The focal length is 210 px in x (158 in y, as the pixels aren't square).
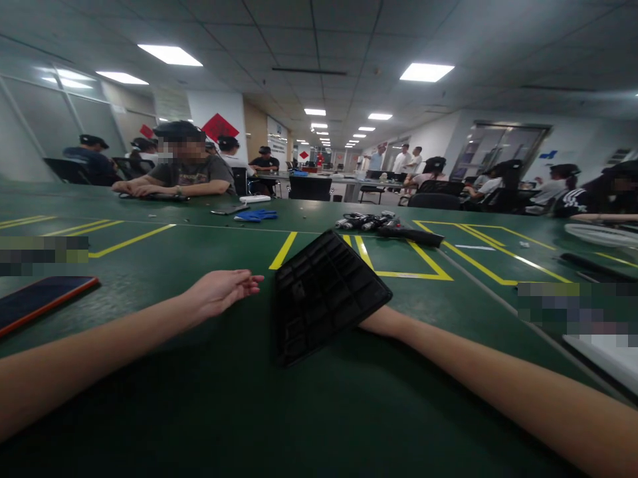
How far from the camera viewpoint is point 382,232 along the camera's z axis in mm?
677

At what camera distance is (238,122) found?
16.740ft

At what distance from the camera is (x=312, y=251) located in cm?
37.8

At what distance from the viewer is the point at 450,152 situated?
20.616ft

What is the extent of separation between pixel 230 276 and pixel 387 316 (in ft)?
0.773

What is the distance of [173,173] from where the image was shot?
1315mm

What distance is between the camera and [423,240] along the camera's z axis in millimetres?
648

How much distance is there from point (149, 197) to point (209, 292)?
110.3cm

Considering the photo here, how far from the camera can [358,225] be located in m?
0.739

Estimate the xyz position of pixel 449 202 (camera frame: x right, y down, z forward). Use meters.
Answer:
(1.044, -0.384, 1.634)

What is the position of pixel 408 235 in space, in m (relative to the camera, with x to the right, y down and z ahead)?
(0.292, -0.013, 0.669)

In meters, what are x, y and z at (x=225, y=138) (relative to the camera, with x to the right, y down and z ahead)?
(-1.044, -1.488, 2.316)

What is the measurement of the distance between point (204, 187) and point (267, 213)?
1.913ft

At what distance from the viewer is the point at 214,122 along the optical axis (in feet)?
16.985

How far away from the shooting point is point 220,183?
1.246 meters
